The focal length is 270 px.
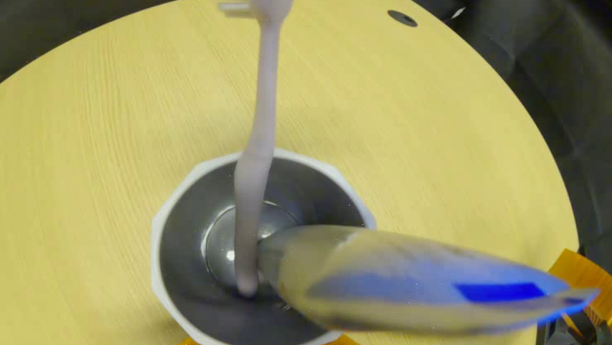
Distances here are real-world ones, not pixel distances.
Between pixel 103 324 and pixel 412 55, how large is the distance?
566 mm

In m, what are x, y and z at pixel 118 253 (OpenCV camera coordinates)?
(-0.169, 0.080, 0.186)

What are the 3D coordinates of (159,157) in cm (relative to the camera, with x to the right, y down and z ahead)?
(-14.0, -2.0, 22.9)

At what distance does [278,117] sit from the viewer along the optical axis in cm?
27.1

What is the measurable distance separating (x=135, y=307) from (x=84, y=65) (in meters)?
0.376

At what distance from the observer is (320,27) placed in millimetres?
352

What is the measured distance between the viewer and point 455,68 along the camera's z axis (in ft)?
1.281

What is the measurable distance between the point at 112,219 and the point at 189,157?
102 millimetres

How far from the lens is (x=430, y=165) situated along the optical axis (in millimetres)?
287

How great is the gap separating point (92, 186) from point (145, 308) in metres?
0.148

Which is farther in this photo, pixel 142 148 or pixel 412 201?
pixel 412 201

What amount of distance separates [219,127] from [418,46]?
1.243ft

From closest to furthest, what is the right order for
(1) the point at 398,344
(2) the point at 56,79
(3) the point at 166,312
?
(3) the point at 166,312 < (1) the point at 398,344 < (2) the point at 56,79

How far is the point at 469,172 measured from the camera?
29.5 cm

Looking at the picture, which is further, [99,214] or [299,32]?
[299,32]

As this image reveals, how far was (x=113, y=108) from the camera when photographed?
0.239 meters

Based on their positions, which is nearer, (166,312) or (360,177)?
(166,312)

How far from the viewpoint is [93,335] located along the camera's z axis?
0.477ft

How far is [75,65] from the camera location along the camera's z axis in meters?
0.254

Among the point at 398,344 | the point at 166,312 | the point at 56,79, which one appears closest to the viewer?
the point at 166,312

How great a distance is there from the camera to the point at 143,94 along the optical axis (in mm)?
252

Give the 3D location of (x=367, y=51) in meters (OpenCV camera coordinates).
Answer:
(0.096, -0.200, 0.345)

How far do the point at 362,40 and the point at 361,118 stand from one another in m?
0.177
